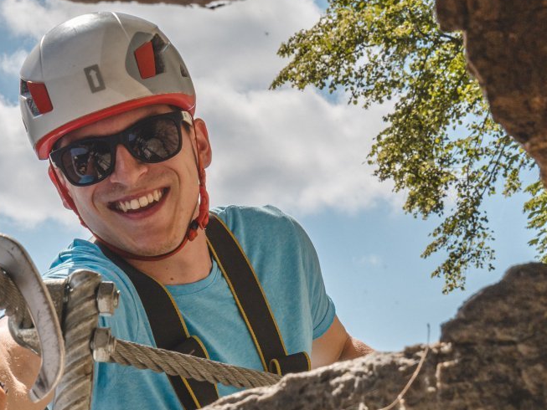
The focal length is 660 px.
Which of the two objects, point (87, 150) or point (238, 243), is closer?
point (87, 150)

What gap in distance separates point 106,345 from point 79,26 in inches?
82.2

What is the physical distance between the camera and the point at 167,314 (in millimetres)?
3335

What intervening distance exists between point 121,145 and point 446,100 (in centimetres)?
977

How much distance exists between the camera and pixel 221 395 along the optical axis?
3.61 metres

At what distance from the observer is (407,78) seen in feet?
41.5

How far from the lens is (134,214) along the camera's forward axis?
12.1ft

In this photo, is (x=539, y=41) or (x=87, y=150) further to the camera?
(x=87, y=150)

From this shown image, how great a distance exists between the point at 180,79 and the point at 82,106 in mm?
702

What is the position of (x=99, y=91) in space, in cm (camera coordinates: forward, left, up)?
(337, 90, 59)

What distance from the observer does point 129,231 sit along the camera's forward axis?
3677mm

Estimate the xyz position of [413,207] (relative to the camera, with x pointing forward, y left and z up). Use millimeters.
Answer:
(12560, -2597, -43)

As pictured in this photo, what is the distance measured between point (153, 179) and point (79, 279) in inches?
63.7

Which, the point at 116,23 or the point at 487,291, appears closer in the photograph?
the point at 487,291

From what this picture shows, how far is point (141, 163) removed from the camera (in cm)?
356

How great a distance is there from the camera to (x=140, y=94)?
11.5 feet

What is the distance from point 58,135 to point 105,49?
521 millimetres

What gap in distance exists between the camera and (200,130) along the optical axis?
14.4 feet

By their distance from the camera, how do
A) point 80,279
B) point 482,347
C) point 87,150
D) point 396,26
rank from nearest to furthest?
1. point 482,347
2. point 80,279
3. point 87,150
4. point 396,26

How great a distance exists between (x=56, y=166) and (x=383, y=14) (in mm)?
10030

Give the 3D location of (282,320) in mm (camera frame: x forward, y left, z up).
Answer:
(4084, -51, -712)

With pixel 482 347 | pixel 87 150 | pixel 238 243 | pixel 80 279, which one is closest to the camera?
pixel 482 347

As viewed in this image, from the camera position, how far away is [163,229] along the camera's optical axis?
3707mm
